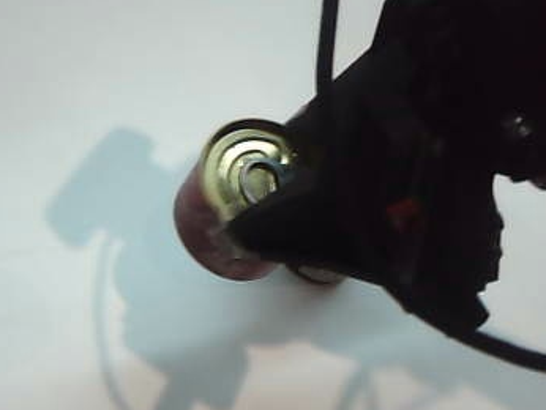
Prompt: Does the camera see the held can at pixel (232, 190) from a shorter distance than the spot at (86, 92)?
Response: Yes

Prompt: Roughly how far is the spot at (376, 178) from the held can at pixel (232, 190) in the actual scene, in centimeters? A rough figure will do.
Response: 8 cm

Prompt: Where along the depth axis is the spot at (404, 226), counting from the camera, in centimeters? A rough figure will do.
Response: 18 cm

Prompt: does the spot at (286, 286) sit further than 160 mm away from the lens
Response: Yes

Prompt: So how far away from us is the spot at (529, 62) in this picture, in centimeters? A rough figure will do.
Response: 18 cm

